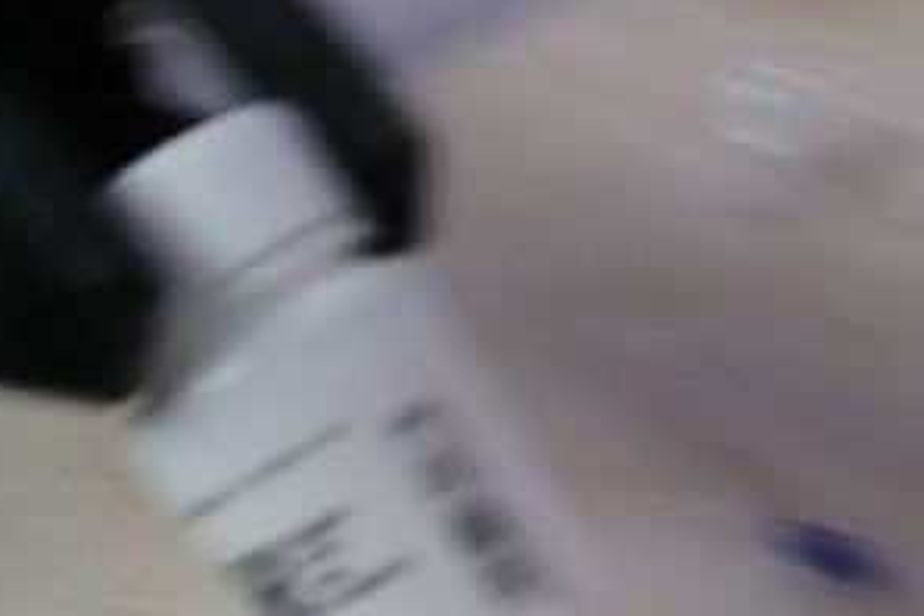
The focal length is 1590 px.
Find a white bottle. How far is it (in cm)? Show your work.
Location: (325, 440)
Edge pixels: (181, 521), (455, 338)
Span in pixels = sqrt((455 - 181)**2 + (521 - 338)**2) = 329 px
Physical span ~ 3.0 cm
Distance from the camera = focal length * physical span / span in pixels = 1590 * 3.0 / 329 = 14.5 cm
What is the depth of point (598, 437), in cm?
50.9
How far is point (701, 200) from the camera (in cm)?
61.9
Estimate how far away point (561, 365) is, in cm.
55.2
